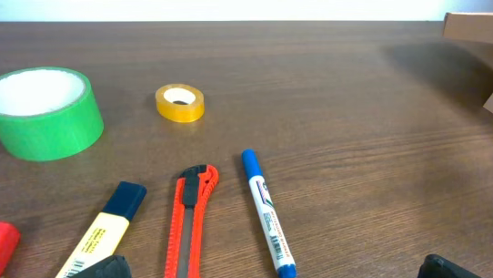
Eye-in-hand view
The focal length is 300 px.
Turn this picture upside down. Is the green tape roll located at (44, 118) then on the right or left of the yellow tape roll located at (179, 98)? right
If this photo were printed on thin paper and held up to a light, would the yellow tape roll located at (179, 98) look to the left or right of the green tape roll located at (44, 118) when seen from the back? left
